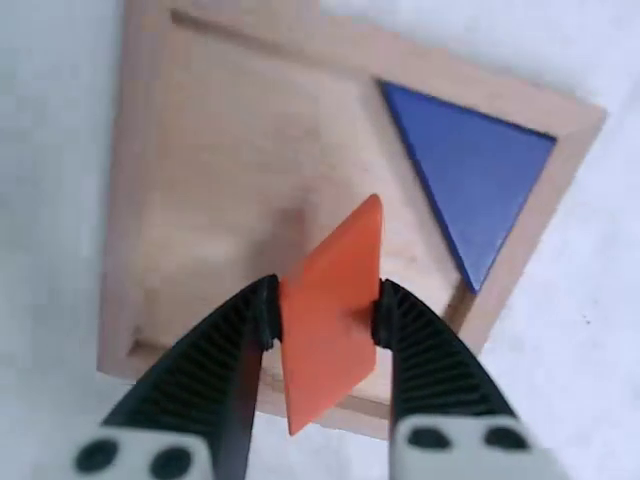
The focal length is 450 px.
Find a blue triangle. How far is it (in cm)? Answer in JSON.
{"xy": [478, 164], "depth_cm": 12.5}
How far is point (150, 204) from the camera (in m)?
0.136
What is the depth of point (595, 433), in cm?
16.3
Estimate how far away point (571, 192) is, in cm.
13.1
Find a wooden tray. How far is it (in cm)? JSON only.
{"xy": [256, 134], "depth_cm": 12.6}
